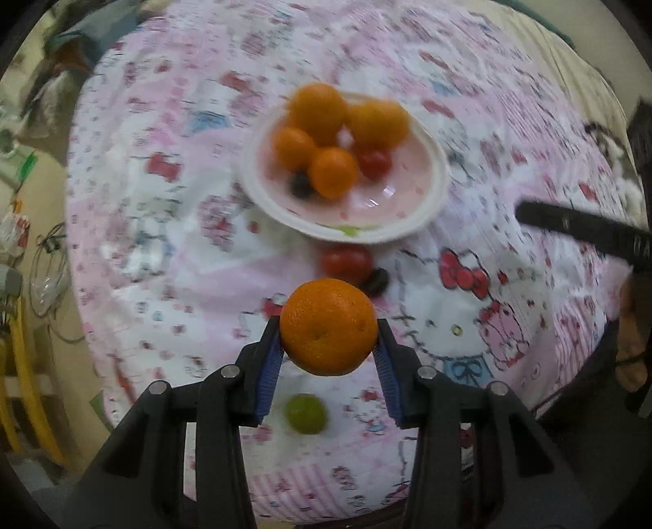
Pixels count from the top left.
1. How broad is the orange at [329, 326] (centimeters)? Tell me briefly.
Something like 4.2 cm.
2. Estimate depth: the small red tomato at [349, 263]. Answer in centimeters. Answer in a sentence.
Its depth is about 18.4 cm.
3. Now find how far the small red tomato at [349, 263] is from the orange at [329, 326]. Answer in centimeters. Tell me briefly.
approx 9.1 cm
